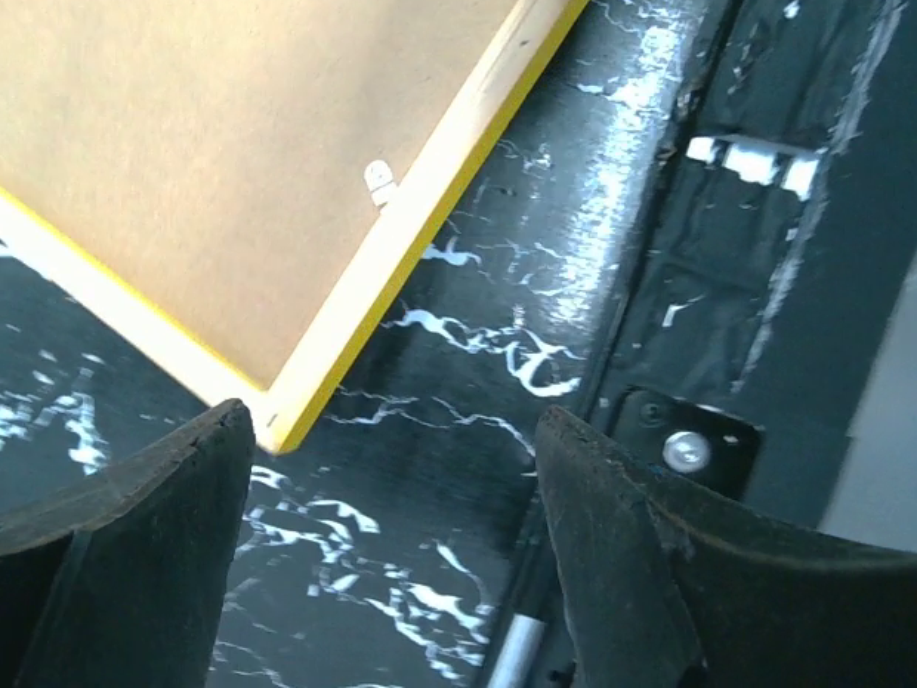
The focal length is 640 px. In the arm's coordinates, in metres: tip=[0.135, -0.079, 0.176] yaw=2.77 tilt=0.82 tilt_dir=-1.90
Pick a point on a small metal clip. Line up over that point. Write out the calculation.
Small metal clip: at (379, 175)
Going straight down, the gripper lands at: (411, 356)
Offset right in the image: about -0.010 m
Offset up in the image: about 0.073 m
Image right, in the arm's axes = (cos(yaw), sin(yaw)) = (cos(2.77), sin(2.77)) = (-0.932, 0.363)
Image up, in the arm's axes = (-sin(yaw), cos(yaw)) = (-0.363, -0.932)
Move = offset right * image right + offset up * image up = -0.010 * (-0.932, 0.363) + 0.073 * (-0.363, -0.932) = (-0.017, -0.072) m
Goal = tip + move = (0.135, -0.079) + (-0.017, -0.072) = (0.118, -0.151) m
Length of the move = sqrt((-0.017)^2 + (-0.072)^2) = 0.074 m
Lined up before moving (within 0.02 m)? 0.074 >= 0.02, so no
